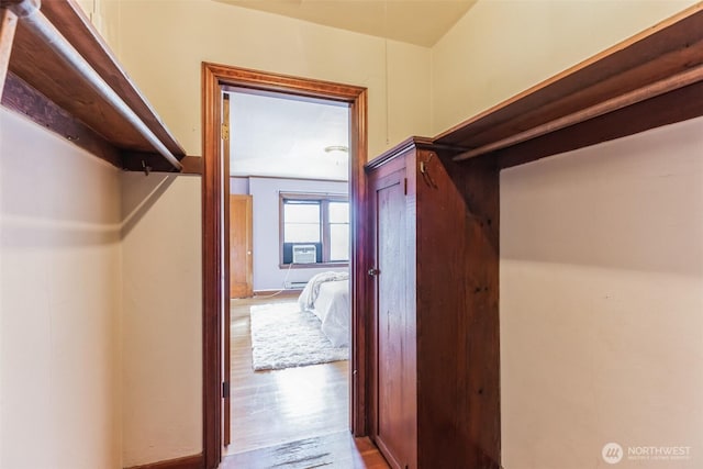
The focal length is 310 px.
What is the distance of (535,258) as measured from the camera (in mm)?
1384

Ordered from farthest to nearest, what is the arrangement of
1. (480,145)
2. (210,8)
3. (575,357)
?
(210,8), (480,145), (575,357)

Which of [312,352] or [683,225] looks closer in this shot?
[683,225]

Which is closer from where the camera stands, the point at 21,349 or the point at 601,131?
the point at 21,349

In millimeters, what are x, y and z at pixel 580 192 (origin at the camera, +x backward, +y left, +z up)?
(-1190, -881, 161)

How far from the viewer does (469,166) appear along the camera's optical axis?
1.51 m

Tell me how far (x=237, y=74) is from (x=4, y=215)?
4.38ft

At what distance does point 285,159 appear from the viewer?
5.08 meters

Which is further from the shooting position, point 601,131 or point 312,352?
point 312,352

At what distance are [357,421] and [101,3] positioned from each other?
2579 millimetres

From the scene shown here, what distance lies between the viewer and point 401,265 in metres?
1.56

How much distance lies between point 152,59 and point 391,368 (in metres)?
2.11

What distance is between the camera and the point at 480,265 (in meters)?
1.54

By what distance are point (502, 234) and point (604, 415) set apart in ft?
2.63

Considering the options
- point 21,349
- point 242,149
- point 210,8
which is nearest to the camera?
point 21,349

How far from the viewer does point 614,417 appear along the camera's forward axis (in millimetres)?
1080

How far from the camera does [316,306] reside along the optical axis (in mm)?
4371

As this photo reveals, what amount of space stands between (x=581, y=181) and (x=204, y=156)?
5.88 ft

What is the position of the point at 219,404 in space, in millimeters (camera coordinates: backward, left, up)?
(-1755, 751, -966)

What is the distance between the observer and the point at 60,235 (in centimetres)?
104

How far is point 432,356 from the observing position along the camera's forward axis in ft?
4.75

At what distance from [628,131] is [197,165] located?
1891mm

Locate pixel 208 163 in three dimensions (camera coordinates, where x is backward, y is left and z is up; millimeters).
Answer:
(-1725, 799, 398)
